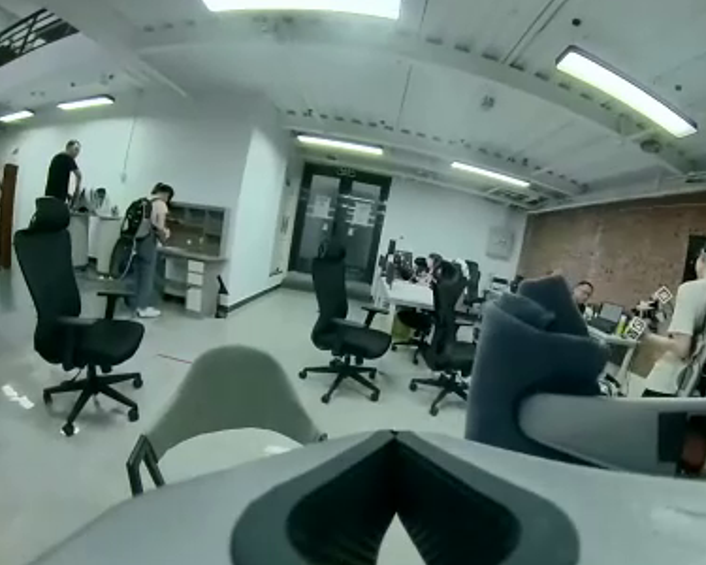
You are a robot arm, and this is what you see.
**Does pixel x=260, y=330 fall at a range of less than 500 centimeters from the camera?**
Yes.

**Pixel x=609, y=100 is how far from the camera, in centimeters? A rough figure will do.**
Roughly 156 centimeters from the viewpoint.

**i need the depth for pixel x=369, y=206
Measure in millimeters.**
Approximately 4783 millimeters.

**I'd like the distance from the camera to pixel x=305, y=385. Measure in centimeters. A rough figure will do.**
It's 205 centimeters away.

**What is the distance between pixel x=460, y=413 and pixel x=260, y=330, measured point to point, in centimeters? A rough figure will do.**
I get 213 centimeters.

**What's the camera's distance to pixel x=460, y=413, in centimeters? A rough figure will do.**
190 centimeters from the camera.

